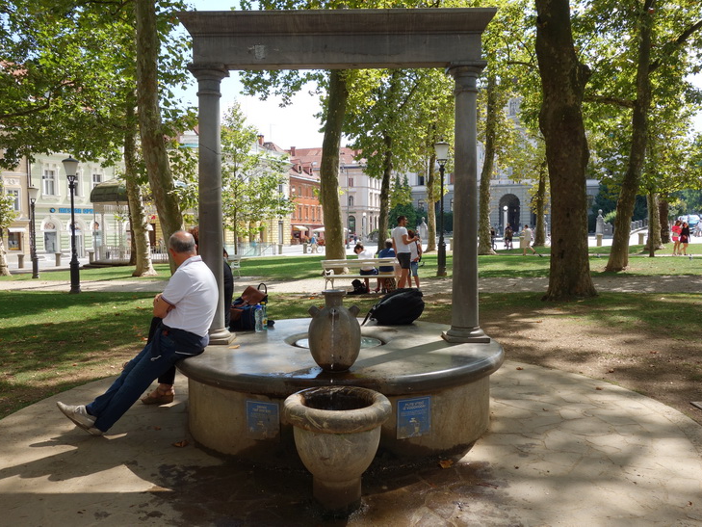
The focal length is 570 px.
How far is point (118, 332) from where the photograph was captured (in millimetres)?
10112

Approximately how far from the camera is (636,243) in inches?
1749

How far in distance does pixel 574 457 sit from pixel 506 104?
29.4 metres

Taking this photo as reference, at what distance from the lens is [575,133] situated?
1160 centimetres

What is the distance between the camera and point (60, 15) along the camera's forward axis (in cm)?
1179

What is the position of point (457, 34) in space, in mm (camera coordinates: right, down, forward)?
(1047, -2247, 5597)

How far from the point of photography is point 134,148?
2318cm

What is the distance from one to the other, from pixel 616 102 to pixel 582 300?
8.72 metres

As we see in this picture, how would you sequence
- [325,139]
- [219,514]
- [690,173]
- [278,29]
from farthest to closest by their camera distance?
[690,173]
[325,139]
[278,29]
[219,514]

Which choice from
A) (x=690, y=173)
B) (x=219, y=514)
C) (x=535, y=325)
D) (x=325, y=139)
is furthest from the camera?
(x=690, y=173)

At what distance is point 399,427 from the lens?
13.9 feet

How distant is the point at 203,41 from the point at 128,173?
17.0 metres

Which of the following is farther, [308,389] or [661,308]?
[661,308]

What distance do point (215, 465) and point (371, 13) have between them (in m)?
4.25

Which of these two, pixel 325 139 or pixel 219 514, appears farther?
pixel 325 139

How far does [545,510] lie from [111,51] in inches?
793

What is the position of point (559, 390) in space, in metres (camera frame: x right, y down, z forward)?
(2.27, 1.38, 6.23)

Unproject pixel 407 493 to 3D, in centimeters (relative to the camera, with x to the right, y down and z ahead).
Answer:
(39, 157, 388)

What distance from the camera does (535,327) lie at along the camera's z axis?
9.86 metres

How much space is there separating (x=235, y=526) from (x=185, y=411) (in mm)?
2440

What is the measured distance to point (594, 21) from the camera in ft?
51.8

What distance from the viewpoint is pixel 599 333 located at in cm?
921

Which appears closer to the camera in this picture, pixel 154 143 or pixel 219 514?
pixel 219 514
